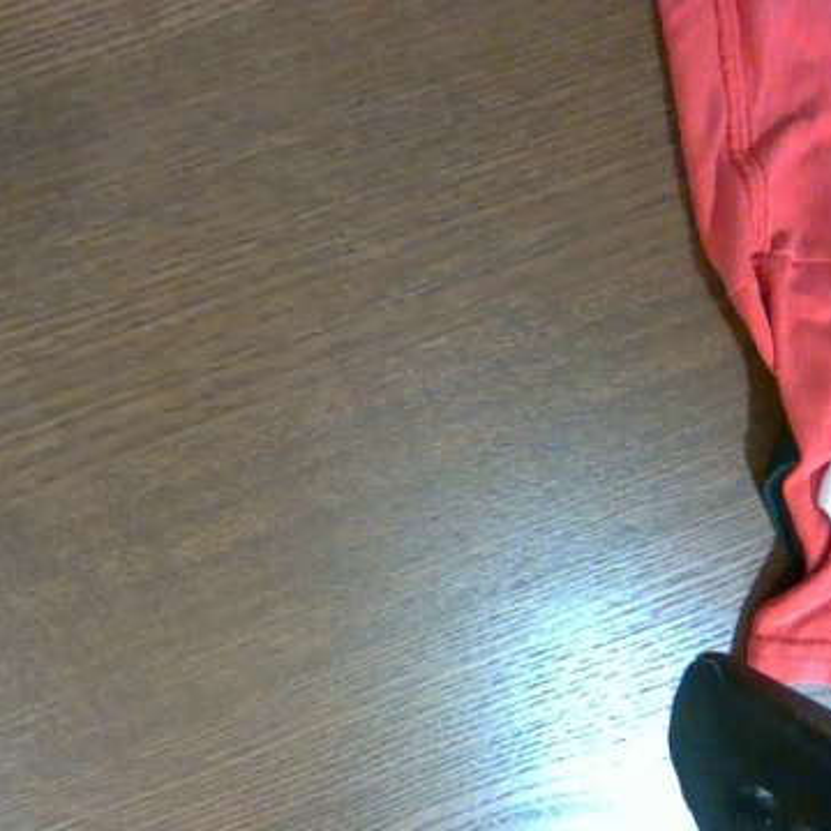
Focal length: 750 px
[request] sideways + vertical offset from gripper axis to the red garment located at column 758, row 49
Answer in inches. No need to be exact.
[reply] 5 to the right, 3 up
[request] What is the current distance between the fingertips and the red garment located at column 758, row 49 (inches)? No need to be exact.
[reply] 9
